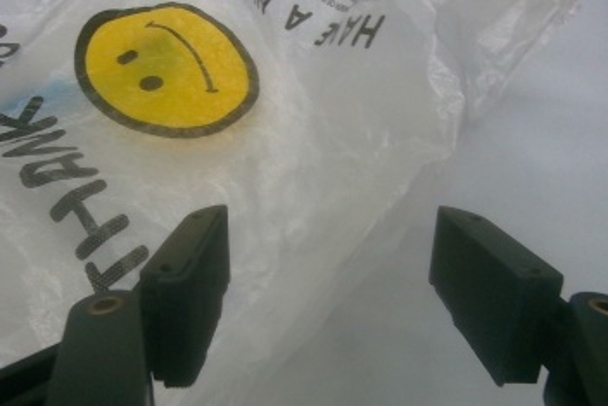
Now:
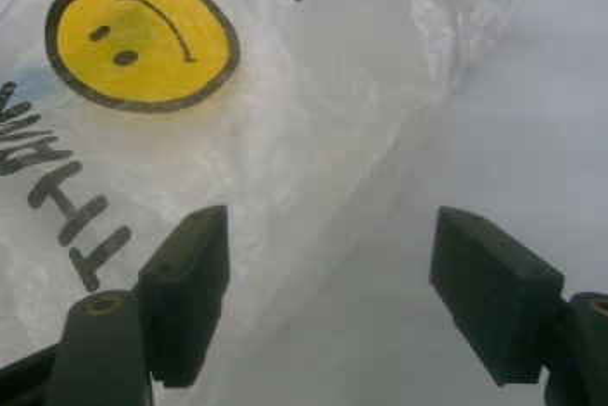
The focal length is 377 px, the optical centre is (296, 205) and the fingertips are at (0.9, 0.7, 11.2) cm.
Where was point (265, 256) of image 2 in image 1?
[276, 285]
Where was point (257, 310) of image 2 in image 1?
[270, 336]
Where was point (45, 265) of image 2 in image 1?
[61, 277]
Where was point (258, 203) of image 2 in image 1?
[270, 233]
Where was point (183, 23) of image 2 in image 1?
[207, 54]
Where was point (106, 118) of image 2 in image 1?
[129, 139]
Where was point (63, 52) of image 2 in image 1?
[91, 72]
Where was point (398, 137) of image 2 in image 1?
[410, 187]
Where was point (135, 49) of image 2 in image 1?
[161, 75]
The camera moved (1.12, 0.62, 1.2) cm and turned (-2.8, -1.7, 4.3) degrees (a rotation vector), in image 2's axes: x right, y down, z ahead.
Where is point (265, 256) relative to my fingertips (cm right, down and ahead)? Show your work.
In image 1: (276, 285)
Lens distortion: small
Without the rotation = (276, 285) rotated by (2.8, 1.7, -4.3) degrees = (293, 267)
Disparity in x = 293 - 265 = 28 px
Pixels from centre = 293 - 296 = -3 px
Depth = (focal length × move right - pixels from centre × move ahead) / disparity = (377 × 1.12 - (-3) × 1.2) / 28 = (422.24 - (-3.6)) / 28 = 425.84 / 28 = 15.2 cm
Right of the camera = (x - centre x) × depth / focal length = (265 - 296) × 15.2 / 377 = -1.2 cm
Down from the camera = (y - centre y) × depth / focal length = (256 - 205) × 15.2 / 377 = 2.1 cm
Offset = (right, down, depth) - fingertips = (-1.2, 2.1, 15.2) - (0.9, 0.7, 11.2) = (-2.1, 1.4, 4.0) cm
Between the fingers? no
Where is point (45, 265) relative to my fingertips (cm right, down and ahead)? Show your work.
In image 1: (61, 277)
Lens distortion: small
Without the rotation = (61, 277) rotated by (2.8, 1.7, -4.3) degrees = (83, 273)
Disparity in x = 83 - 45 = 38 px
Pixels from centre = 83 - 296 = -213 px
Depth = (focal length × move right - pixels from centre × move ahead) / disparity = (377 × 1.12 - (-213) × 1.2) / 38 = (422.24 - (-255.6)) / 38 = 677.84 / 38 = 17.8 cm
Right of the camera ≈ -12.0 cm
Down from the camera ≈ 2.8 cm
Offset = (right, down, depth) - fingertips = (-12.0, 2.8, 17.8) - (0.9, 0.7, 11.2) = (-12.9, 2.1, 6.6) cm
Between the fingers? no
